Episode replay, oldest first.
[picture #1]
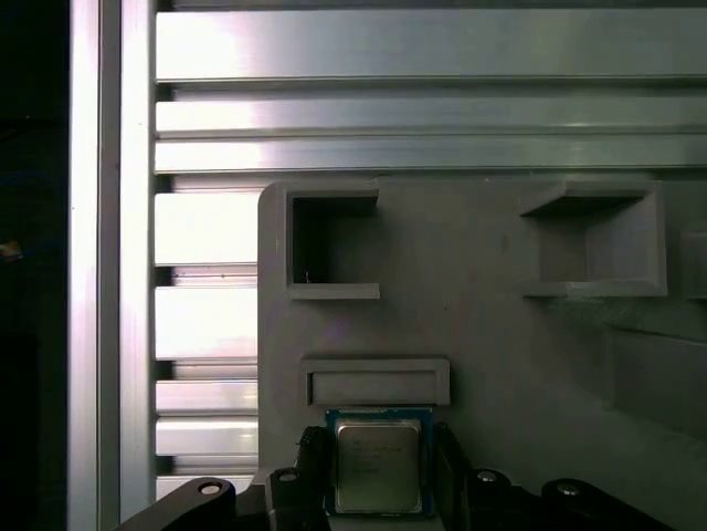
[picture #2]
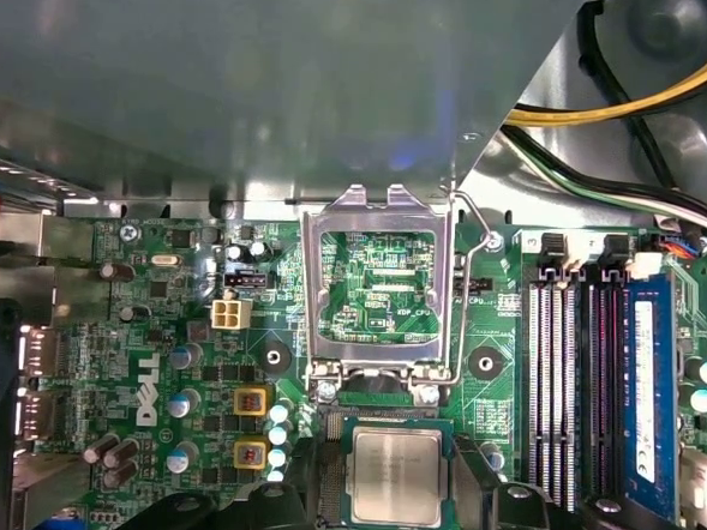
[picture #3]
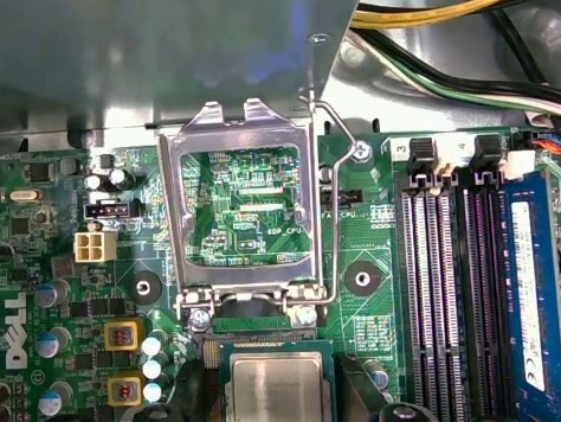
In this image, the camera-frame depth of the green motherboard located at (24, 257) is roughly 15.9 cm.
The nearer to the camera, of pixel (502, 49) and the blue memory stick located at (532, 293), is the blue memory stick located at (532, 293).
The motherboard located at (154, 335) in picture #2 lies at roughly 17.2 cm from the camera.
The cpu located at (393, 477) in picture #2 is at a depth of 15.7 cm.
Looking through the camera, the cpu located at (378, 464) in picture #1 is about 14.4 cm away.
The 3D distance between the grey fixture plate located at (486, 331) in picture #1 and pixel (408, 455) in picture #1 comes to 6.1 cm.
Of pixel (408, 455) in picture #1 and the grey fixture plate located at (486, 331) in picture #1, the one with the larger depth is the grey fixture plate located at (486, 331) in picture #1.
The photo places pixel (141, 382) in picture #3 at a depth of 15.2 cm.
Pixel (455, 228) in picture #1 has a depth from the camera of 17.9 cm.
